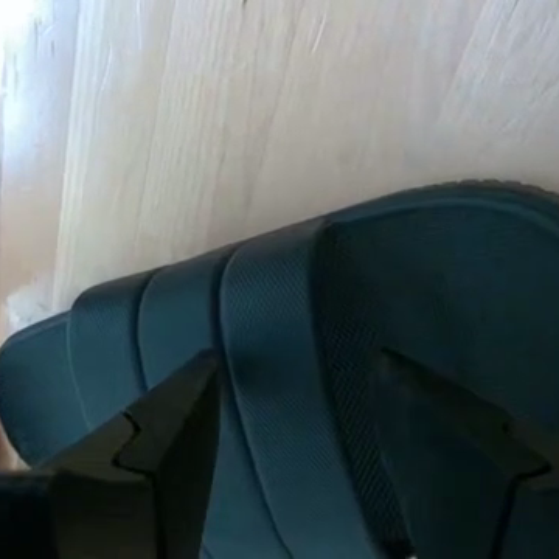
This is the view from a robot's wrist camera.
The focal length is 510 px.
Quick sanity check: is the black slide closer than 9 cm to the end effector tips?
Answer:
yes
